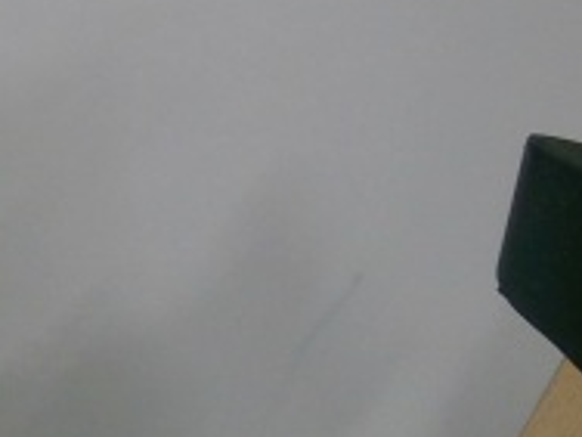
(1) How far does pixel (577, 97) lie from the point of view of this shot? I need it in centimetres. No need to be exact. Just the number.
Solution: 22
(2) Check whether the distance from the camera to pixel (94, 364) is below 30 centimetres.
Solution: Yes
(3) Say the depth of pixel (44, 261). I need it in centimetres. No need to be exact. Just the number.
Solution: 14
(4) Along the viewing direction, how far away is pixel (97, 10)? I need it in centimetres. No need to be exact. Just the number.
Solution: 19
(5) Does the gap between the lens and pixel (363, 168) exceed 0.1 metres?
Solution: Yes
